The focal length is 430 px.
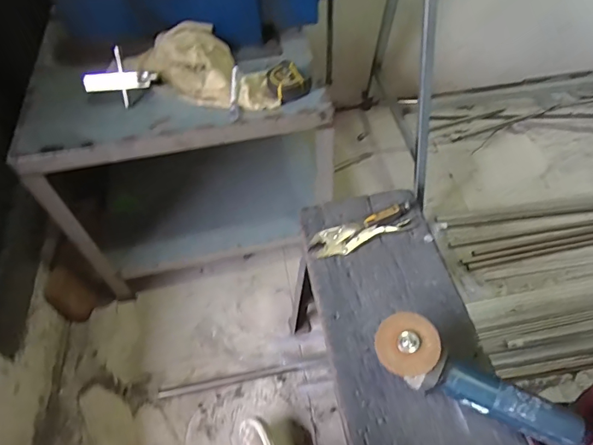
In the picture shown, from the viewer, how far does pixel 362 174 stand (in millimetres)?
1471

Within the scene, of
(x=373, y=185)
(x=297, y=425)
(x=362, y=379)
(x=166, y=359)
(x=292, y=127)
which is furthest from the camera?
(x=373, y=185)

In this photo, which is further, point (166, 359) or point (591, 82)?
point (591, 82)

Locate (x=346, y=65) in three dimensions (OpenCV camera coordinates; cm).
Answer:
(18.5, -56.9, 156.9)

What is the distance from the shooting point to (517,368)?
1.046m

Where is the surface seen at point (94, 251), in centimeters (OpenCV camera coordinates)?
(-46.0, 6.6, 103.3)

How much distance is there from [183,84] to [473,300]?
90.3 centimetres

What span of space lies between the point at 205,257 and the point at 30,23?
739 mm

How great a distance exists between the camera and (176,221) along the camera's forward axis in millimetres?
1343

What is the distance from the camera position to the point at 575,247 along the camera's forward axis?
1.220 meters

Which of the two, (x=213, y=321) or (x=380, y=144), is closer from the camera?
(x=213, y=321)

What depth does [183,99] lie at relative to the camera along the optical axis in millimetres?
869

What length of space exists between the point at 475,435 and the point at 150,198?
102.9cm

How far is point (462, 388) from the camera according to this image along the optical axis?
60.4 cm

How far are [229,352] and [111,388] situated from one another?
0.940ft

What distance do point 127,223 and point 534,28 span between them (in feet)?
5.041

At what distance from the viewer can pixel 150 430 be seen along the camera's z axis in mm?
1036

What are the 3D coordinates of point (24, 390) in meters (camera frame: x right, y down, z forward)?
(-0.580, 0.360, 0.979)

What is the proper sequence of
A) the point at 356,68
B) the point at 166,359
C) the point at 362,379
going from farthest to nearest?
the point at 356,68 → the point at 166,359 → the point at 362,379

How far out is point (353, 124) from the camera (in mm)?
1593

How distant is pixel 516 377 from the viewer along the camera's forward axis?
103.7 cm

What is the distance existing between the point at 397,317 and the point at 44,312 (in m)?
0.893

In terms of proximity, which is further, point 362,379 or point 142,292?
point 142,292
